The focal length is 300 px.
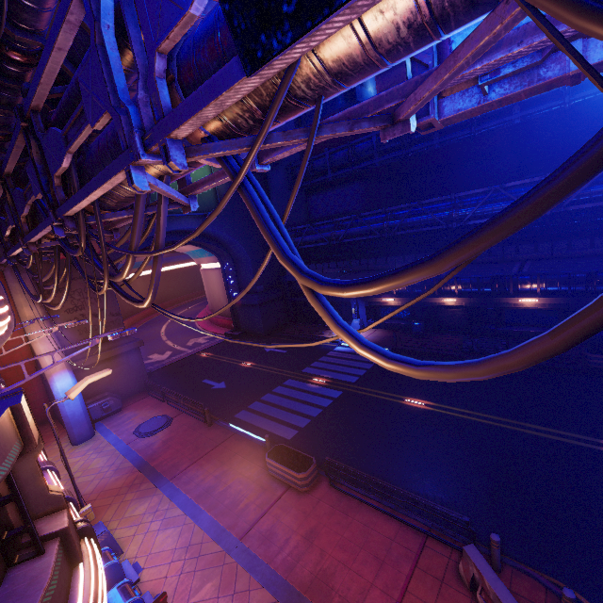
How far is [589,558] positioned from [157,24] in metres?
14.3

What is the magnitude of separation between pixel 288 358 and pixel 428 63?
23144 millimetres

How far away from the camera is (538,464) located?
11.2m

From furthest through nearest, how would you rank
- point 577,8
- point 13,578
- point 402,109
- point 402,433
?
point 402,433 → point 13,578 → point 402,109 → point 577,8

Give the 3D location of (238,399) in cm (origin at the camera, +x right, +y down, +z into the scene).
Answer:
(-413, 649, 1986)

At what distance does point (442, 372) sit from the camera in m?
3.06

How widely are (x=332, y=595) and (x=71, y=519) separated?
272 inches

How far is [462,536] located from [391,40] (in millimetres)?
11287

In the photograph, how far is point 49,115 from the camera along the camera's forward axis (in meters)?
6.90

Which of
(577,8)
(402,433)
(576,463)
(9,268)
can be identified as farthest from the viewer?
(9,268)

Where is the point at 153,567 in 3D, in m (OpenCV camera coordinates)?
(-4.74, 8.50, 9.63)

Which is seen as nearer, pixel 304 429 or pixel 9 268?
pixel 304 429

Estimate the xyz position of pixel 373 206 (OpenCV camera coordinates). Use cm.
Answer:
(735, -966, 3077)

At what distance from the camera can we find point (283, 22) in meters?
2.06

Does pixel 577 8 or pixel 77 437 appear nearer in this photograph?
pixel 577 8

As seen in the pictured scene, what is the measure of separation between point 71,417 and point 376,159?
28805mm

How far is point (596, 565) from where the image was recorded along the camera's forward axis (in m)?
7.94

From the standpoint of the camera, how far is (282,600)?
321 inches

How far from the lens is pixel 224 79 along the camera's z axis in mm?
2639

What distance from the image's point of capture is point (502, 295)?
71.2 ft

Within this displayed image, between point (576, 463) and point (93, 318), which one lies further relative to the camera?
point (93, 318)

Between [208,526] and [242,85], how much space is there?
13.1 meters

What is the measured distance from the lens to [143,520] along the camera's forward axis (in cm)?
1148
